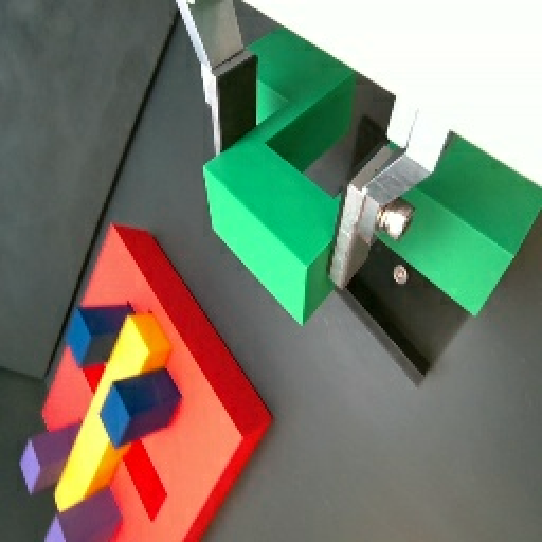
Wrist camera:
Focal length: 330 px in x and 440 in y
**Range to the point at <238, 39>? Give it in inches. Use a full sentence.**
The range from the camera to the point at <238, 39> is 6.2 inches.

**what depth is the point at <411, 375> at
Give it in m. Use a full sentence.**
From the lens, the point at <411, 375> is about 0.210 meters away.

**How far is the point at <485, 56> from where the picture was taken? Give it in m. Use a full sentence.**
The point at <485, 56> lies at roughly 0.053 meters from the camera.

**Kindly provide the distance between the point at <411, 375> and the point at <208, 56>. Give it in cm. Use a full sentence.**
The Euclidean distance from the point at <411, 375> to the point at <208, 56> measures 18.2 centimeters.

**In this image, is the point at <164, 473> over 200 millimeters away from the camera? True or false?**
true

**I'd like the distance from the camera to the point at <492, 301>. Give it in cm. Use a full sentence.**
The point at <492, 301> is at a depth of 23.0 centimeters.

